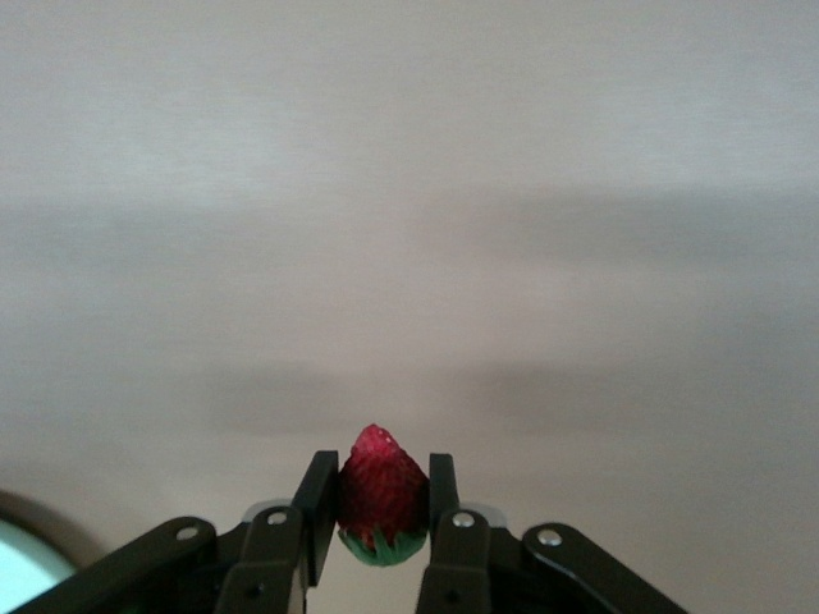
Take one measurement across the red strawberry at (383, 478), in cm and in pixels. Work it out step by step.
Real size ≈ 3.8 cm
Opposite edges: (383, 429), (383, 566)
Size in pixels = 566 - 429 = 137 px
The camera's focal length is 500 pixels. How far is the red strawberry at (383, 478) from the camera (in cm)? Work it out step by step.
Depth = focal length * real size / size in pixels = 500 * 3.8 / 137 = 13.9 cm
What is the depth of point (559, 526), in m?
0.11
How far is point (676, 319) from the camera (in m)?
0.24
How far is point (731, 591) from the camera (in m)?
0.27
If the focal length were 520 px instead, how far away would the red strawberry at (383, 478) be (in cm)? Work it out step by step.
Depth = focal length * real size / size in pixels = 520 * 3.8 / 137 = 14.4 cm
